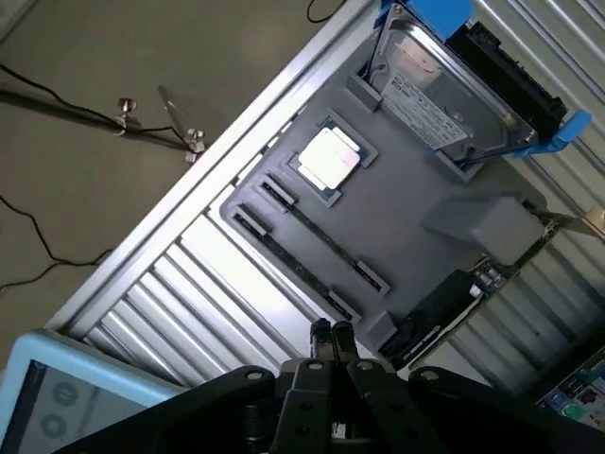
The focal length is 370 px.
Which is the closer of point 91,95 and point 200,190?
point 200,190

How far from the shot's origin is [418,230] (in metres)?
0.33

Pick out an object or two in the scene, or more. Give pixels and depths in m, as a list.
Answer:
- grey tray [425,189]: 0.323 m
- hard drive [444,90]: 0.202 m
- square silver processor chip [328,157]: 0.313 m

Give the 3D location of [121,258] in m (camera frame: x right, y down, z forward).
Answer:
(-0.174, 0.026, 0.357)

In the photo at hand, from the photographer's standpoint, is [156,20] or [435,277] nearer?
[435,277]

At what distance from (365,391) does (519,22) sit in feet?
1.18

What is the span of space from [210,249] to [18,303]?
1.31 metres

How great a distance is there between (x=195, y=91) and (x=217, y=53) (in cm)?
13.7

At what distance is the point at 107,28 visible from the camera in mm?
1174

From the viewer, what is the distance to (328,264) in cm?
33.5

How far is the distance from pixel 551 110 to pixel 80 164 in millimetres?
1358

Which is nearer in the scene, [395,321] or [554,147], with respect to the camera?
[554,147]

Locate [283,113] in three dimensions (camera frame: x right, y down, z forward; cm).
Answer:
(-1.7, -10.6, 33.4)

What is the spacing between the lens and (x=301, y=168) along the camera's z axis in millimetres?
316

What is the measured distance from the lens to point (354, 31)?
12.86 inches

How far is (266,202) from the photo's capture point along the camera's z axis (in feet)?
1.09

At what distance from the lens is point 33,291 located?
127.0 centimetres

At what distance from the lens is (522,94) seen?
17.5 centimetres
